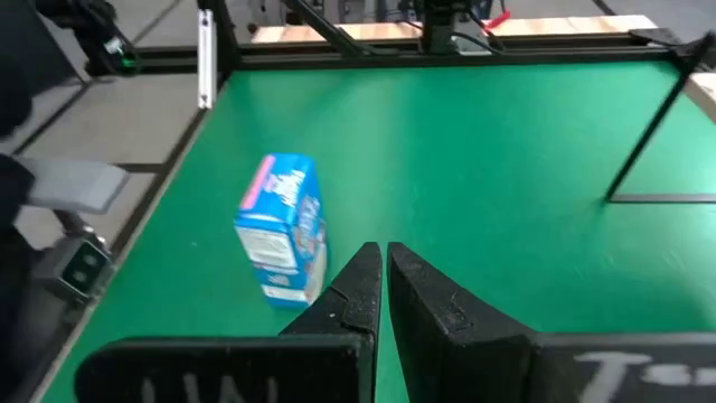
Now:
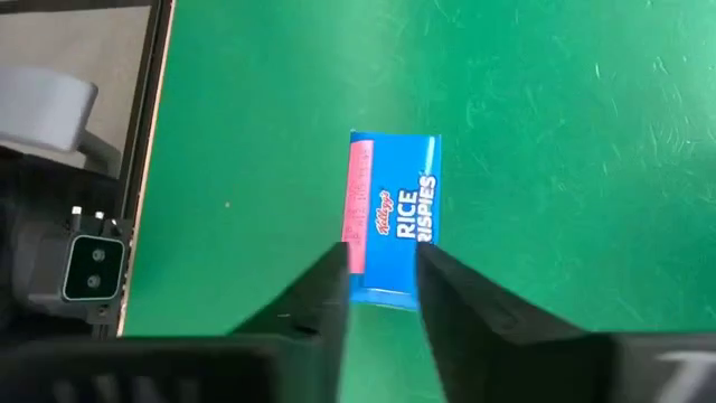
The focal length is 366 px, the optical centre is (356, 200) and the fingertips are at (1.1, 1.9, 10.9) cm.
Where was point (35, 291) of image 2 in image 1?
[39, 269]
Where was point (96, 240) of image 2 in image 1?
[94, 249]
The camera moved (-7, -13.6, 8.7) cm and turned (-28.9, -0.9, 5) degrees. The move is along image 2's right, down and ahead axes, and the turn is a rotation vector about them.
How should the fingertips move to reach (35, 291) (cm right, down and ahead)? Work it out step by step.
In image 1: (39, 269)
Lens distortion: small
Corrected for the turn = (39, 269) rotated by (28.9, 0.9, -5) degrees = (43, 108)
Parallax in y = 108 - 291 = -183 px
Pixels from centre = 108 - 200 = -92 px
Depth = (focal length * move down - pixels from centre * move ahead) / parallax = (366 * (-13.6) - (-92) * 8.7) / (-183) = (-4977.6 - (-800.4)) / (-183) = -4177.2 / (-183) = 22.8 cm
Right of the camera: about -20.3 cm
Down from the camera: about 5.8 cm
From the fingertips = (right, down, depth) - fingertips = (-20.3, 5.8, 22.8) - (1.1, 1.9, 10.9) = (-21.4, 3.9, 11.9) cm
If I closed now, would that point be between the fingertips? no
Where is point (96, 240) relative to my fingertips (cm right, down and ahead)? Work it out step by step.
In image 1: (94, 249)
Lens distortion: small
Corrected for the turn = (94, 249) rotated by (28.9, 0.9, -5) degrees = (88, 83)
Parallax in y = 83 - 240 = -157 px
Pixels from centre = 83 - 200 = -117 px
Depth = (focal length * move down - pixels from centre * move ahead) / parallax = (366 * (-13.6) - (-117) * 8.7) / (-157) = (-4977.6 - (-1017.9)) / (-157) = -3959.7 / (-157) = 25.2 cm
Right of the camera: about -18.1 cm
Down from the camera: about 2.8 cm
From the fingertips = (right, down, depth) - fingertips = (-18.1, 2.8, 25.2) - (1.1, 1.9, 10.9) = (-19.2, 0.9, 14.3) cm
If I closed now, would that point be between the fingertips? no
